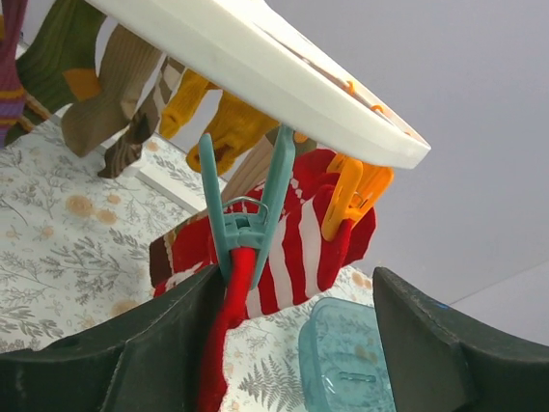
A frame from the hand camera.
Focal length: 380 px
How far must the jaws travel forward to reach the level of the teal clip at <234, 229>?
8 mm in the pointing direction.

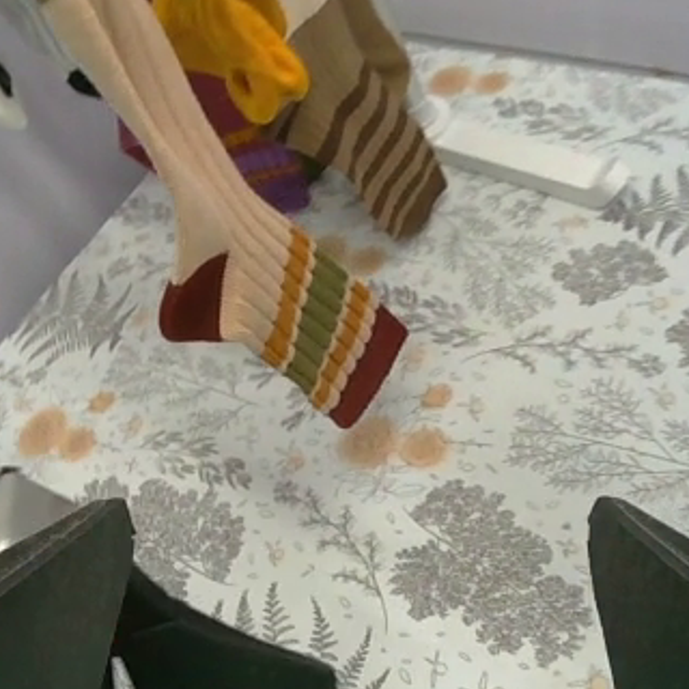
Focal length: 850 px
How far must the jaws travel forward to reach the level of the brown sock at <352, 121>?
398 mm in the pointing direction.

